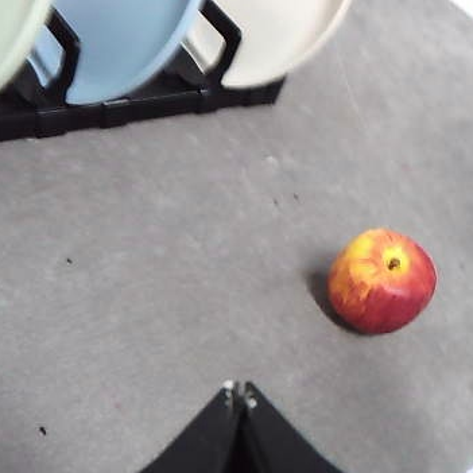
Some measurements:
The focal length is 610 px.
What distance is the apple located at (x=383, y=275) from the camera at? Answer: 42.1 centimeters
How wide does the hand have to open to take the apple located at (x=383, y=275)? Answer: 7.5 centimeters
